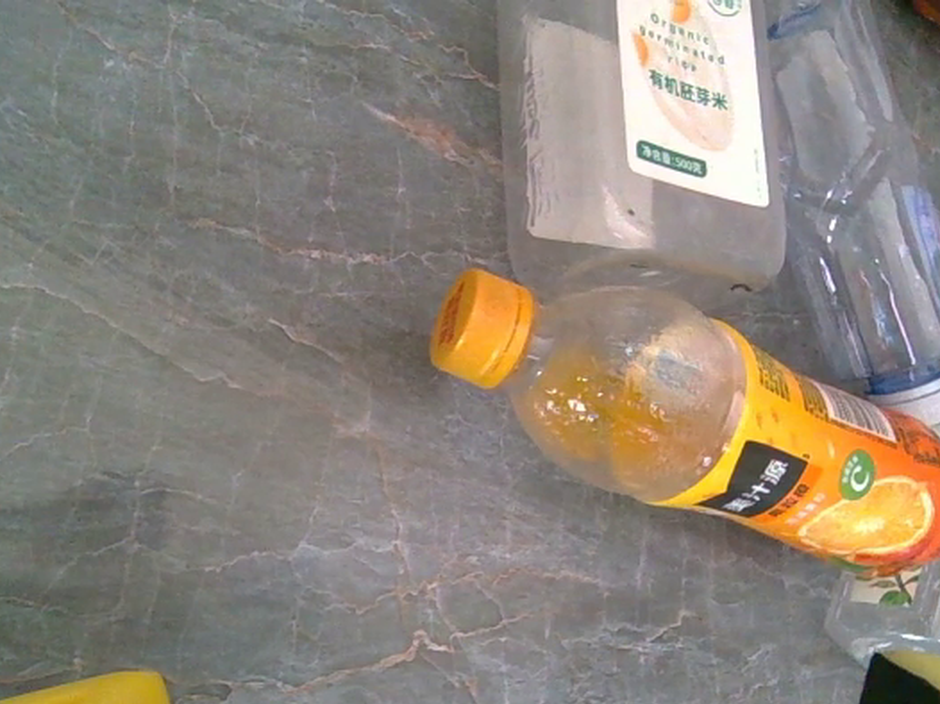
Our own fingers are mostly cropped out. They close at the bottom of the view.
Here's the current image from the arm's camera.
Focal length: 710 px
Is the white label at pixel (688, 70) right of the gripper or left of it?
right
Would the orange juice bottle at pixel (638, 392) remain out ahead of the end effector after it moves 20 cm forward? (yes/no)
no
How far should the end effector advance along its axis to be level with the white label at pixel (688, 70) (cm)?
18.2 cm
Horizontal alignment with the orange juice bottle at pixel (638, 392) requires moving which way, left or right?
right
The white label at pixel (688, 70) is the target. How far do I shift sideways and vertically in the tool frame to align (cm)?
right by 5.5 cm, up by 7.8 cm
